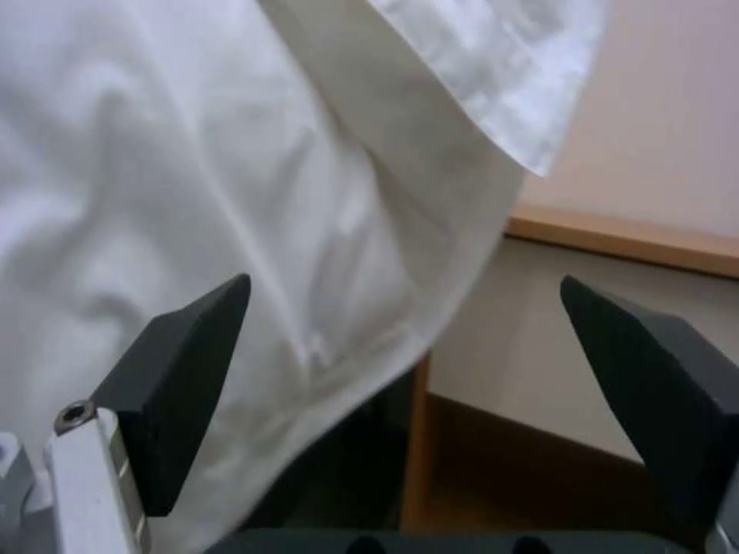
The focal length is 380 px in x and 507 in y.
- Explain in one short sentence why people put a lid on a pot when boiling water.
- A lid traps heat, so the water boils faster.
- Is it the bedsheet at (x=231, y=193) or the spot at (x=41, y=292) that's farther from the camera?
- the bedsheet at (x=231, y=193)
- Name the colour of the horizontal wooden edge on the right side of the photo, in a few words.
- Light orange-brown
- What's the distance from my viewpoint to the spot at (x=203, y=345)?
- 9.4 cm
- In this picture, how far from the camera is the spot at (x=204, y=196)?
- 13.6 cm
- For the log: distance between the spot at (x=498, y=277) and the spot at (x=70, y=288)?
- 36.5 cm
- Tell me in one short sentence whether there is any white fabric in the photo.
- Yes, a large piece of white fabric is in view.
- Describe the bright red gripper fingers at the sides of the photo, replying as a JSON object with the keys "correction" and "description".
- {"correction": "The gripper fingers are not bright red; they are dark grey or black.", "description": "Two dark, angular fingers, one on each side of the photo."}
